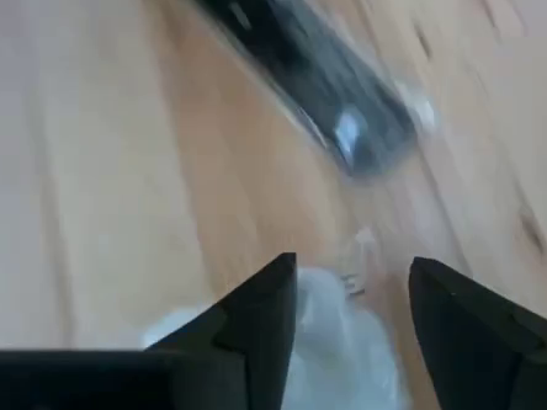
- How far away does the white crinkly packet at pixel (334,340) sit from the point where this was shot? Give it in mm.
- About 119 mm.
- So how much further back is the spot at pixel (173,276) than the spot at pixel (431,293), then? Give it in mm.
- About 45 mm.
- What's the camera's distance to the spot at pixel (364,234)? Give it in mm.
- About 125 mm.
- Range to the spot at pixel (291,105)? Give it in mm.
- About 137 mm.
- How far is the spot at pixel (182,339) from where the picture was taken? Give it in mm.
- About 63 mm.
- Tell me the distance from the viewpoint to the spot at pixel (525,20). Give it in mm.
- About 132 mm.
